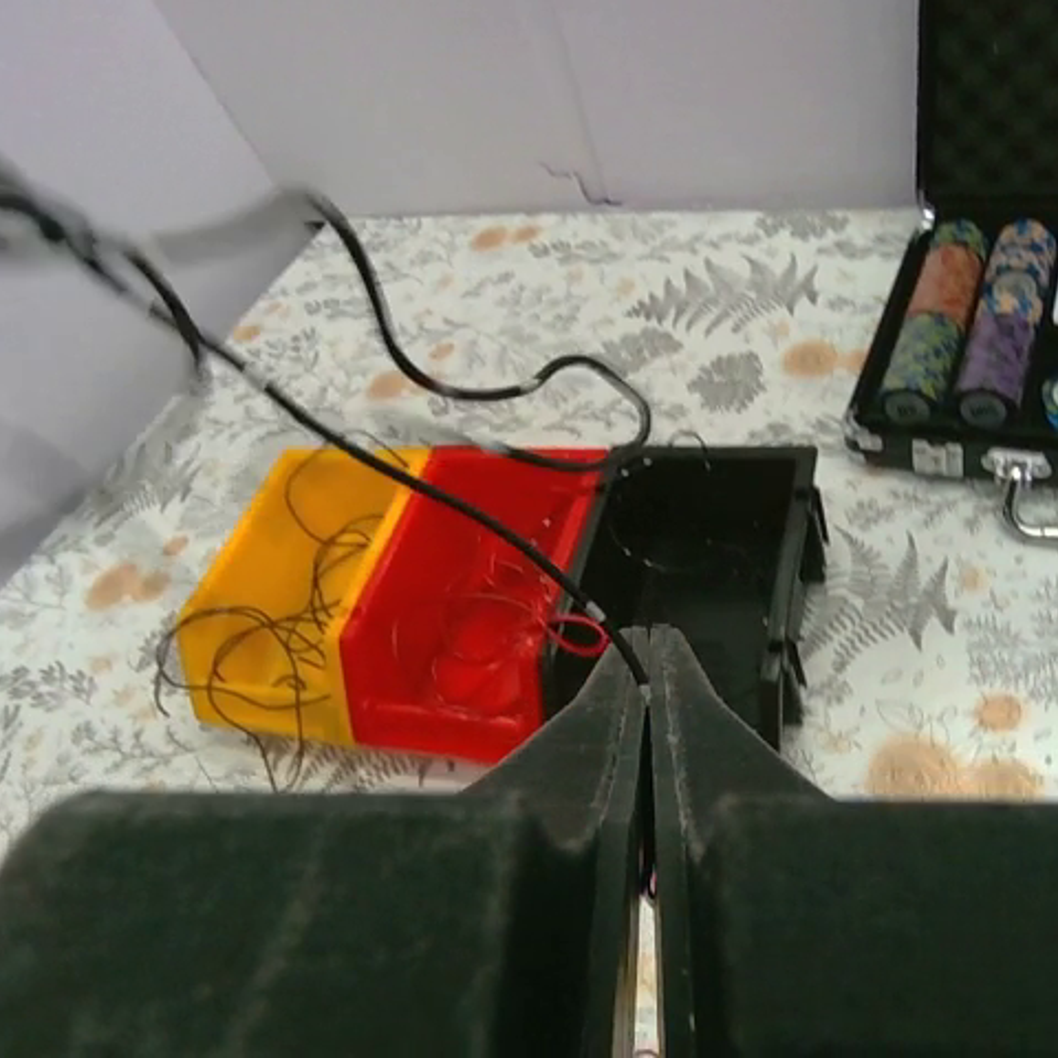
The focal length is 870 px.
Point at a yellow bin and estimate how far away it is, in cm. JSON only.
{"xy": [272, 605], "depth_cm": 56.1}
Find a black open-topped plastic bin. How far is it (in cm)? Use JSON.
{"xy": [704, 541], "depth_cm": 52.6}
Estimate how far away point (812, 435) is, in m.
0.571
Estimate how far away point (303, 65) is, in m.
0.815
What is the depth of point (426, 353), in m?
0.746
